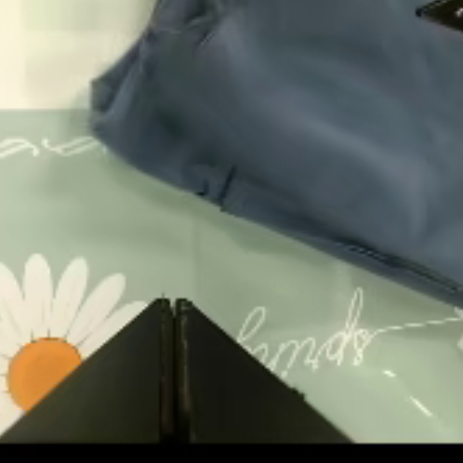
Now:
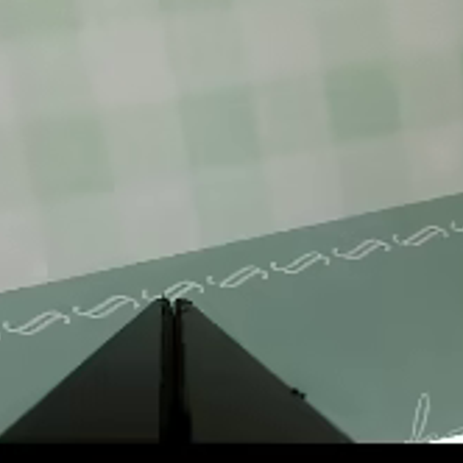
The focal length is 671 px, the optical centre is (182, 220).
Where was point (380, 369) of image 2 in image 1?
[319, 254]
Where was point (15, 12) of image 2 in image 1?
out of view
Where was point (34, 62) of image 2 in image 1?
out of view
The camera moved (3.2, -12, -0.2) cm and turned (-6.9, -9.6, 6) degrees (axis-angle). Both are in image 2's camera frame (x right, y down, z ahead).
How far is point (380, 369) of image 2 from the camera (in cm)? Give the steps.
Match in image 1: (319, 254)
Lens distortion: small
Corrected for the turn = (319, 254) rotated by (6.9, 9.6, -6) degrees = (441, 151)
Disparity in y = 151 − 369 = -218 px
Pixels from centre = 151 − 220 = -69 px
Depth = (focal length × move down − pixels from centre × move ahead) ÷ disparity = (671 × (-12) − (-69) × (-0.2)) ÷ (-218) = (-8052 − 13.8) ÷ (-218) = -8065.8 ÷ (-218) = 37.0 cm
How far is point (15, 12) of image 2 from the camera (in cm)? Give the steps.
Match in image 1: out of view, so can't triangulate
Estimated depth ≈ 32.3 cm
